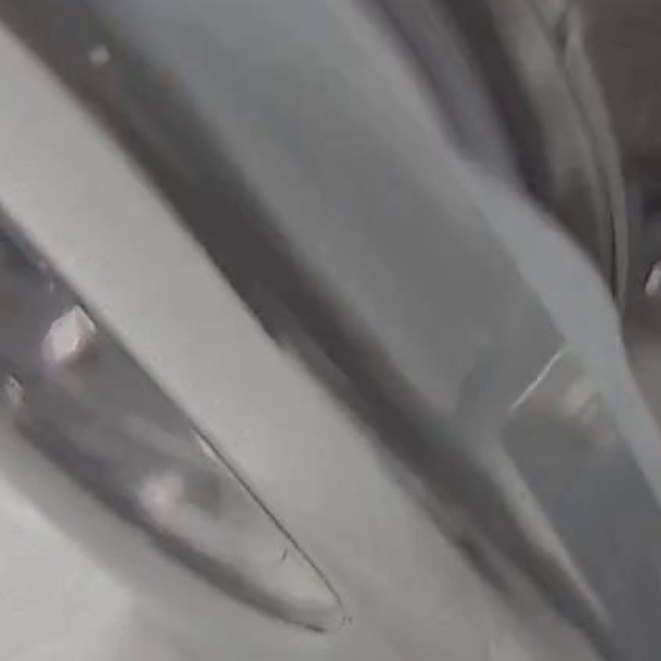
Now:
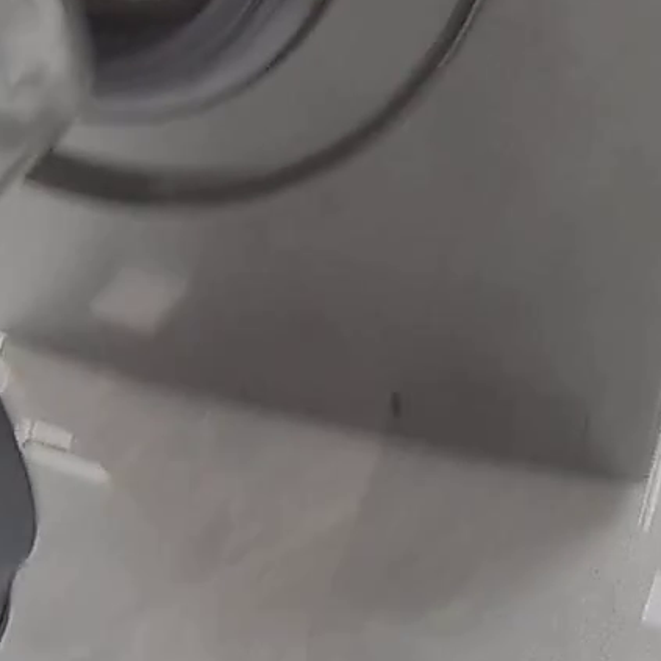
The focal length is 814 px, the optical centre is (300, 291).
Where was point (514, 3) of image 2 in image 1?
out of view
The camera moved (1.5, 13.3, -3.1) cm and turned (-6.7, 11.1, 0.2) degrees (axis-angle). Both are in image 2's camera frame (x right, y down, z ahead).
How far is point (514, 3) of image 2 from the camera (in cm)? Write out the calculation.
Same point in image 1: out of view, so can't triangulate
Depth by eye: about 26.5 cm
